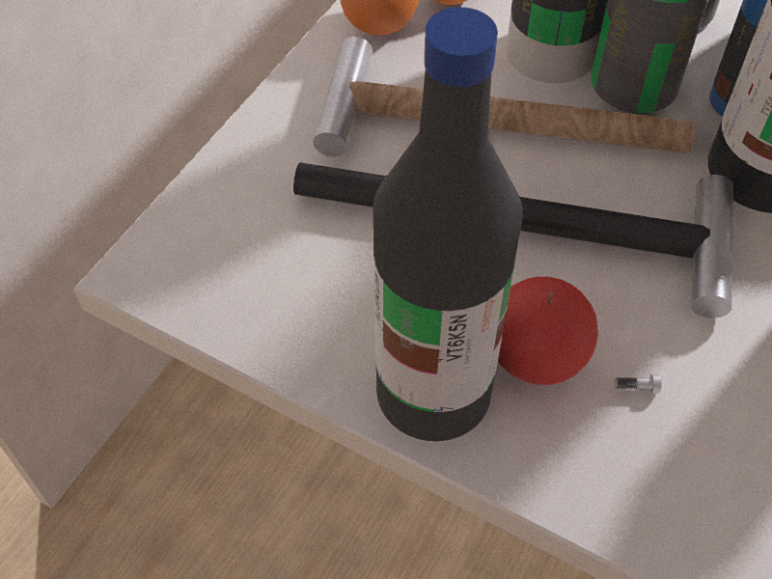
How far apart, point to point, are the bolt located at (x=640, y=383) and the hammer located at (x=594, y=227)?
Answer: approx 4.8 inches
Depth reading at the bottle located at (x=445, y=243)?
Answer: I'd say 18.6 inches.
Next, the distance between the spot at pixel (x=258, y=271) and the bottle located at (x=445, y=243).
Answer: I get 10.5 inches.
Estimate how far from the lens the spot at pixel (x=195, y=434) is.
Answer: Close to 54.8 inches.
